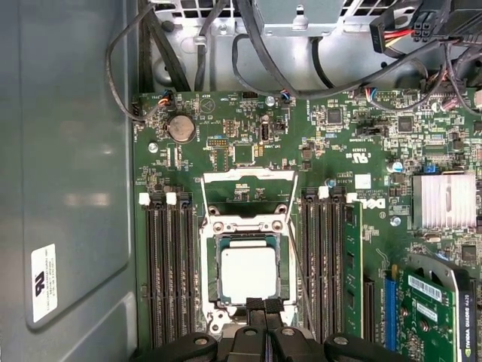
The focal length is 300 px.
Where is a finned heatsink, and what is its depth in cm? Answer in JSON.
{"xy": [444, 197], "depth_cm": 23.0}
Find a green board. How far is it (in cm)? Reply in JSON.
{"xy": [339, 139], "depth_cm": 24.0}
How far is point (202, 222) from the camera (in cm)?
23.6
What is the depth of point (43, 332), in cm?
12.9
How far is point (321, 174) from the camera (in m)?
0.240
